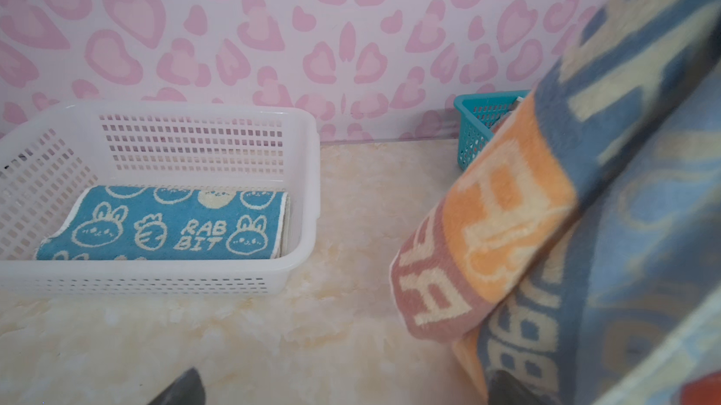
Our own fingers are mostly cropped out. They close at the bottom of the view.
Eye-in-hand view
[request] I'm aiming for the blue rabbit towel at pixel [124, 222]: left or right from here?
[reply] Left
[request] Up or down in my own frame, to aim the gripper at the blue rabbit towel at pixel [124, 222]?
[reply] Down
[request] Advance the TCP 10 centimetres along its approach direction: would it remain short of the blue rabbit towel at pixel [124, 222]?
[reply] Yes
